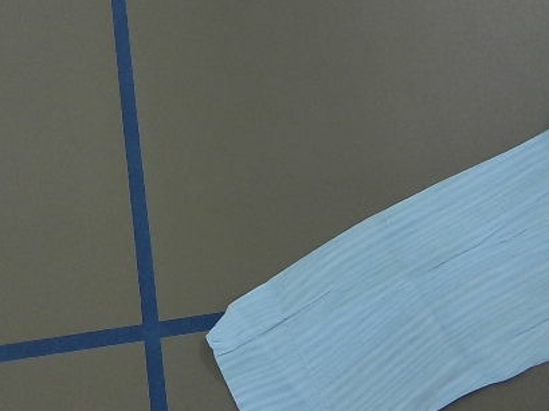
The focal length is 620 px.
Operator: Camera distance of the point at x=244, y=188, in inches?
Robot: roughly 16.3in
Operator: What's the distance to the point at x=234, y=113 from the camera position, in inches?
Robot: roughly 16.8in
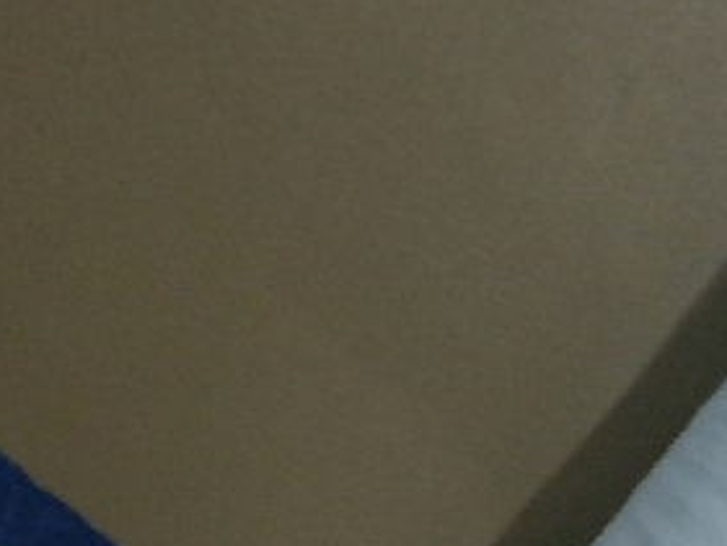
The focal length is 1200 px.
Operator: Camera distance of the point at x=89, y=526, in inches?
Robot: roughly 6.0in
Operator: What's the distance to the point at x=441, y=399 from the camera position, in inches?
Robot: roughly 6.3in
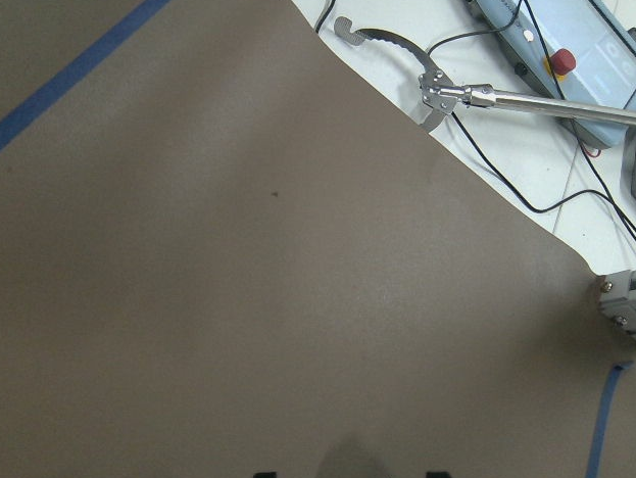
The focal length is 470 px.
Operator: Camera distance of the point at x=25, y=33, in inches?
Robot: roughly 9.5in
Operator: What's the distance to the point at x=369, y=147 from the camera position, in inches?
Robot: roughly 12.4in
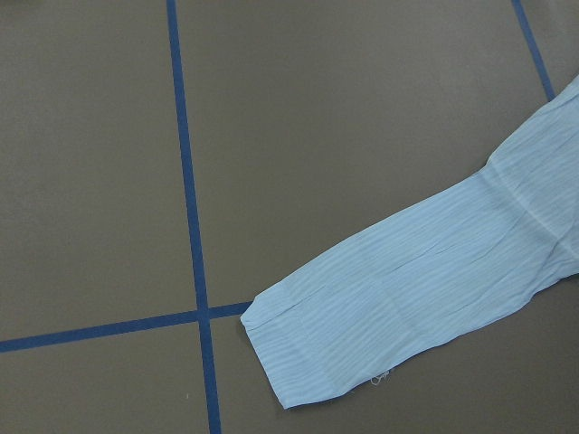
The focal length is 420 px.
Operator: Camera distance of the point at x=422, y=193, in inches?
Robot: roughly 16.8in
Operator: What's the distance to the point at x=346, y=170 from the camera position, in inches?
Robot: roughly 16.9in
